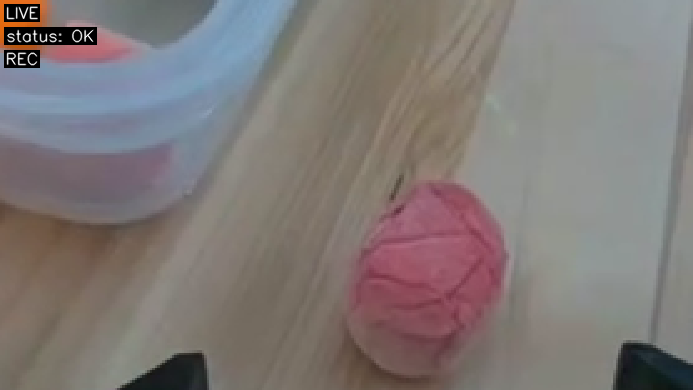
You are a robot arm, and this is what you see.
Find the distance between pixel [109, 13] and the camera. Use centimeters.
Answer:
17.4 centimetres.
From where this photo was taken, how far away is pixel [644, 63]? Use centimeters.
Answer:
18.8 centimetres.
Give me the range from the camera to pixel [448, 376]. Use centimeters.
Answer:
13.0 centimetres.
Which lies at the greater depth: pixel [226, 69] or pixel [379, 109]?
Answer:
Pixel [379, 109].
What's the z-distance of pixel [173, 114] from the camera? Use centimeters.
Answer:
9.5 centimetres.
